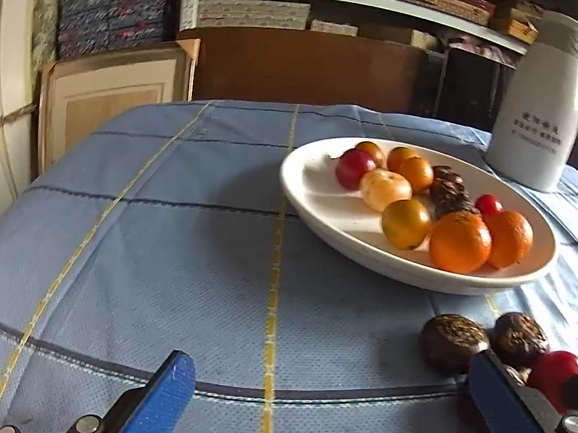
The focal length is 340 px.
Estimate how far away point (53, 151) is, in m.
0.89
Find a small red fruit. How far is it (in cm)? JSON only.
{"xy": [356, 161], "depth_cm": 29.9}
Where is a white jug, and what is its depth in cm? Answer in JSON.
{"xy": [542, 109], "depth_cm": 39.5}
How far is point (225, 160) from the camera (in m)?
0.35
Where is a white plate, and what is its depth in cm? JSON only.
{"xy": [322, 200], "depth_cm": 29.0}
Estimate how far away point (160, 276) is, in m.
0.20
